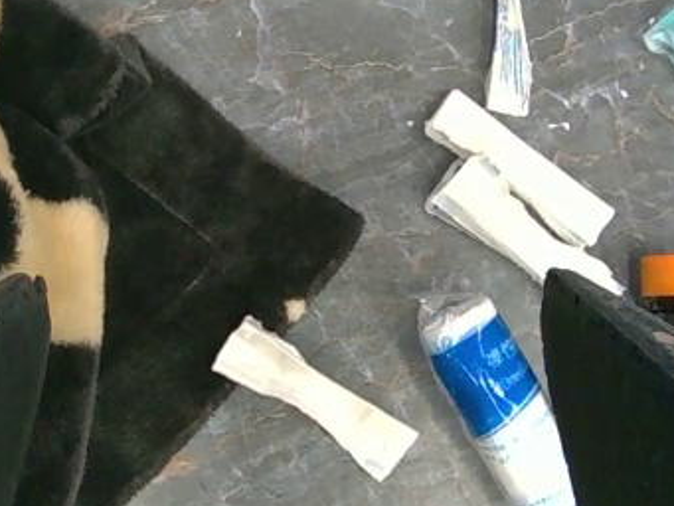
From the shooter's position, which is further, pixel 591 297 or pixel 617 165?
pixel 617 165

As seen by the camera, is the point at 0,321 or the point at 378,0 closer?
the point at 0,321

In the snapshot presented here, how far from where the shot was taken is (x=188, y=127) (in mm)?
322

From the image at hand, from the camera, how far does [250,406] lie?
33.1 centimetres

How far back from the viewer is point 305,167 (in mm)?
341

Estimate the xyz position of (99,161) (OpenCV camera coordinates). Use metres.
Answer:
(-0.090, -0.035, 0.317)

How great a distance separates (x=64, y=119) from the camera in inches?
10.91

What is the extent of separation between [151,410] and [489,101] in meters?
0.181

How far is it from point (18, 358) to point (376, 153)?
0.232 metres

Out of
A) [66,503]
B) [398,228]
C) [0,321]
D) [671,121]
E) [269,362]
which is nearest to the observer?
[0,321]

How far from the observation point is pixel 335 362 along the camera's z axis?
338 mm

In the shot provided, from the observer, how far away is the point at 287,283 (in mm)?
329

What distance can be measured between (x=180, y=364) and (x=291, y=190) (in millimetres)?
78

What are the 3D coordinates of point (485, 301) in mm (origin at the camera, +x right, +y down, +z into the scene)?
(55, 18, 324)

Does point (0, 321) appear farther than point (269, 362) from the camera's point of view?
No

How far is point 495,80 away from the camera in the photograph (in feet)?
1.152

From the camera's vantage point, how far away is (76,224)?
0.247 m

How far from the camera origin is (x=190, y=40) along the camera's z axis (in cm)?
33.6

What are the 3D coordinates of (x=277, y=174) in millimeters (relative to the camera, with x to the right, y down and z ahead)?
(-23, -31, 329)

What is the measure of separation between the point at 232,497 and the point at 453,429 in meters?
0.090

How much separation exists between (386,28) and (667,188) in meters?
0.139

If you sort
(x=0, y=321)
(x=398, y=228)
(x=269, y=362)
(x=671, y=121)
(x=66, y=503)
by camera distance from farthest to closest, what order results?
1. (x=671, y=121)
2. (x=398, y=228)
3. (x=269, y=362)
4. (x=66, y=503)
5. (x=0, y=321)

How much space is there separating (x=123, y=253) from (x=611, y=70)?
22.0cm
